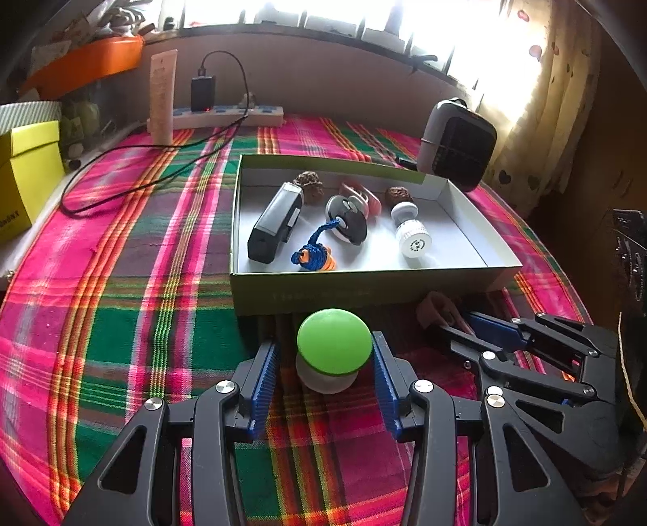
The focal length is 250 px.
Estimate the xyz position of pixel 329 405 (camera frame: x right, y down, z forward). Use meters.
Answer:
(0.003, 0.065, 0.112)

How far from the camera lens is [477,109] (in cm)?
51.2

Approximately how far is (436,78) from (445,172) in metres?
0.442

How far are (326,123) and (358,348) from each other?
0.488 meters

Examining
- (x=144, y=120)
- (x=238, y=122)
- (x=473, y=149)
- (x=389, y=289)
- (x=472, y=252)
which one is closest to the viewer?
(x=389, y=289)

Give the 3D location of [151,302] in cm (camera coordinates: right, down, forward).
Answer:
(-10.6, 1.7, 12.6)

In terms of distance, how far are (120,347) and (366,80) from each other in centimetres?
66.3

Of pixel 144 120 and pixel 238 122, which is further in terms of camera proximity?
pixel 144 120

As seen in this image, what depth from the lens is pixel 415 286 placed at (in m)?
0.149

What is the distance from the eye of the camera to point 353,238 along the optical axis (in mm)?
182

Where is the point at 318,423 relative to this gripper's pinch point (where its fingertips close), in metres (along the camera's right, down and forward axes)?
(-0.002, 0.037, -0.025)

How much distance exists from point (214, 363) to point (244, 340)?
0.070 feet

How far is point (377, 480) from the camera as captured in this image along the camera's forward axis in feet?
0.290

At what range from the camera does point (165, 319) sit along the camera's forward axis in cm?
12.2

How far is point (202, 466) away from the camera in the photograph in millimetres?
42

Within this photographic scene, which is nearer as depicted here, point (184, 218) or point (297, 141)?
point (184, 218)

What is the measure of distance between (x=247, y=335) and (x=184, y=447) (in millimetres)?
71

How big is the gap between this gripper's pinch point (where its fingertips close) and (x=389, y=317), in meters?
0.050

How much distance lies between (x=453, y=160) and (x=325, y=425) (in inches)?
14.11

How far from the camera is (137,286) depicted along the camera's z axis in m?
0.130

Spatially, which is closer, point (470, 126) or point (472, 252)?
point (472, 252)

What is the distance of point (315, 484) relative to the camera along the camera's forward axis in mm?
84

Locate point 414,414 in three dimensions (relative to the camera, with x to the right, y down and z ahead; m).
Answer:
(0.029, 0.045, 0.067)

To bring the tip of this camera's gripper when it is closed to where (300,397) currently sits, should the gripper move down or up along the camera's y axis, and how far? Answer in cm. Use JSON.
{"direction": "down", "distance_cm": 2.6}

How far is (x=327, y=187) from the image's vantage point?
0.789ft

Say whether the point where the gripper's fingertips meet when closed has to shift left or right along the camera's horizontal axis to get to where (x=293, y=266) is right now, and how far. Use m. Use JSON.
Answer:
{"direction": "left", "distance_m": 0.020}

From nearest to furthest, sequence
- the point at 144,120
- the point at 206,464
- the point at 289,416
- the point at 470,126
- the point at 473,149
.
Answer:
the point at 206,464 < the point at 289,416 < the point at 470,126 < the point at 473,149 < the point at 144,120
